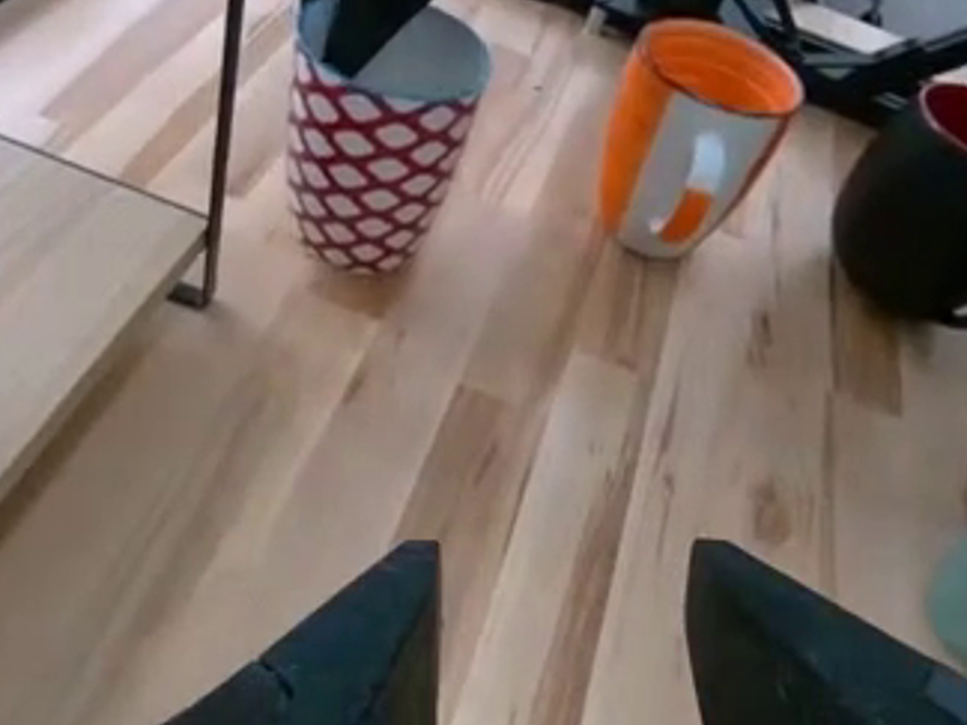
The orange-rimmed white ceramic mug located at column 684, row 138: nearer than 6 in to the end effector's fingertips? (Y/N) N
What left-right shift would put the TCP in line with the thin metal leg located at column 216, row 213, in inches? Left 4.8 in
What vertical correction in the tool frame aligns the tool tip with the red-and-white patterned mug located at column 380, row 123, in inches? Up 1.3 in
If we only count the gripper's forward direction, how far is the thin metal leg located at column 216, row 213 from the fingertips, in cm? Approximately 29.7 cm
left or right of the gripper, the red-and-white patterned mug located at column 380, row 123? Left
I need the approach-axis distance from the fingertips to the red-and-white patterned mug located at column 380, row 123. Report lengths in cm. Approximately 31.2 cm
